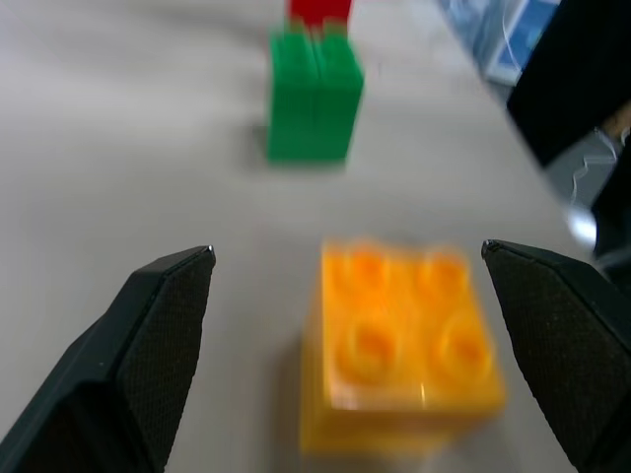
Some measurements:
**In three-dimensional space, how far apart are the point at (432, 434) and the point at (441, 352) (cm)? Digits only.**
2.1

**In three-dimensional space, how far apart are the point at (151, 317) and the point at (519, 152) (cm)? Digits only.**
18.1

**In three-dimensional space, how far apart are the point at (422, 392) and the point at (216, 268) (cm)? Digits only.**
6.6

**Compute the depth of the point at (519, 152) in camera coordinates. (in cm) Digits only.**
18.3

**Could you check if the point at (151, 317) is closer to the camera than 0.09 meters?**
yes

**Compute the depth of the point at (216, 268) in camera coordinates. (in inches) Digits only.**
4.4

